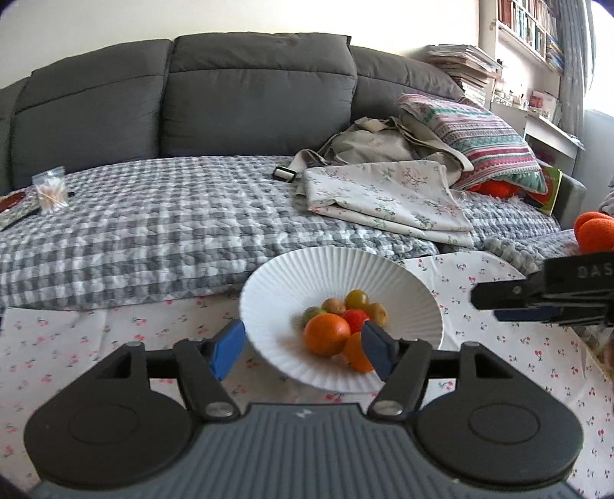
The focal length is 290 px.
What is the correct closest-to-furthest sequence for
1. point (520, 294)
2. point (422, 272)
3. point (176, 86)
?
1. point (520, 294)
2. point (422, 272)
3. point (176, 86)

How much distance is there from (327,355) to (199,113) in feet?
2.40

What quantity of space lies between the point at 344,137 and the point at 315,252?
1.568ft

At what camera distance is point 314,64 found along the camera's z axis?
732 mm

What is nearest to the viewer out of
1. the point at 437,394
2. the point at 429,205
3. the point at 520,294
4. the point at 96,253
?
the point at 520,294

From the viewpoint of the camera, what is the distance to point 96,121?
1.961 feet

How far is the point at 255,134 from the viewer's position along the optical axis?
0.73 m

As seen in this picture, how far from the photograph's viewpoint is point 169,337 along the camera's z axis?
0.28m

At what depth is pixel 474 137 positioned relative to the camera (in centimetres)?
56.8

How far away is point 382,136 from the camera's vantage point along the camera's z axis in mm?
686

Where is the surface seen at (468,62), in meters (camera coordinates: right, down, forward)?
(0.664, -0.786, 0.803)

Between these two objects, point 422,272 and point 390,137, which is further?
point 390,137

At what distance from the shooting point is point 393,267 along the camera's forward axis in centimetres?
35.5

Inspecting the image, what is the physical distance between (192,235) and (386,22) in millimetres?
1242

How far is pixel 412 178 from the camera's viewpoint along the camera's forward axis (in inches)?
21.61

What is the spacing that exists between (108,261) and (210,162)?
43.8 centimetres

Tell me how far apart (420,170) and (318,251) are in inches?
13.20

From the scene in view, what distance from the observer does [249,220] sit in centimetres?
39.4

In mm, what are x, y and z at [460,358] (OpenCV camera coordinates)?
(52, 33, 81)

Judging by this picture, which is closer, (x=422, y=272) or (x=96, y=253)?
(x=96, y=253)

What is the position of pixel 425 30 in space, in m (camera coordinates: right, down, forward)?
(0.581, -1.085, 0.946)

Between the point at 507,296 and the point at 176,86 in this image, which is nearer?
the point at 507,296

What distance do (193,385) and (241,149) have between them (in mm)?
769
